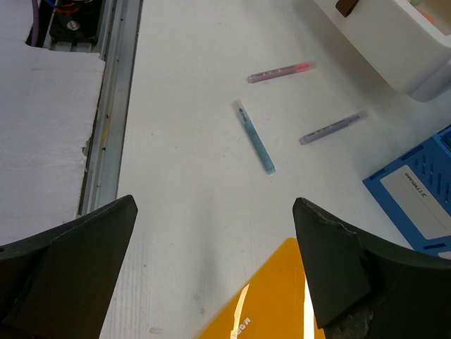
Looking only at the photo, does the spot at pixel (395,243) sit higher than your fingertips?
No.
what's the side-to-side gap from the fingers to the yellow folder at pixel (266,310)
Maybe 5.2 cm to the right.
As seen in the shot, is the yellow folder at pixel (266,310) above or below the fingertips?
In the shot, the yellow folder at pixel (266,310) is below the fingertips.
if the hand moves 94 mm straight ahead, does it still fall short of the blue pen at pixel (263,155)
yes
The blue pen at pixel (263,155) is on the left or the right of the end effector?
From what I can see, right.
